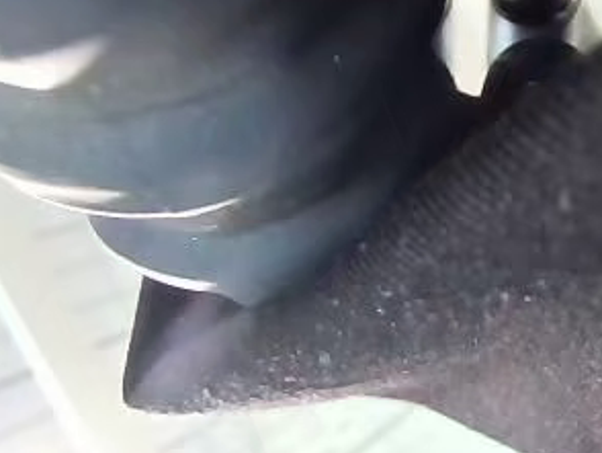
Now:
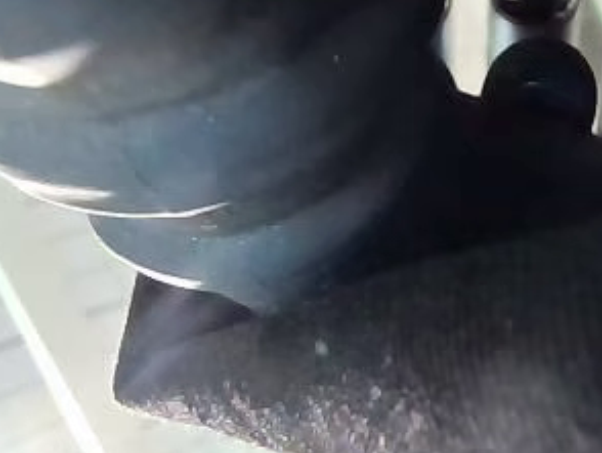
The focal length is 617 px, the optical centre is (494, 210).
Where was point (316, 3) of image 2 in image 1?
on the gripper
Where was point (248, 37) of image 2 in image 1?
on the gripper
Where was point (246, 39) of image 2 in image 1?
on the gripper
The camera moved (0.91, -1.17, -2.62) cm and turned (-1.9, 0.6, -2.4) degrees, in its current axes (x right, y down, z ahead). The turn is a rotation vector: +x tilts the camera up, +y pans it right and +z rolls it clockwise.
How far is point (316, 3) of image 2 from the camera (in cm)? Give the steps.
Same point in image 1: it moves with the camera, so can't triangulate
Depth ≈ 4.9 cm
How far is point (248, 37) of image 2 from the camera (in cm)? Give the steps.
Same point in image 1: it moves with the camera, so can't triangulate
Depth ≈ 4.8 cm
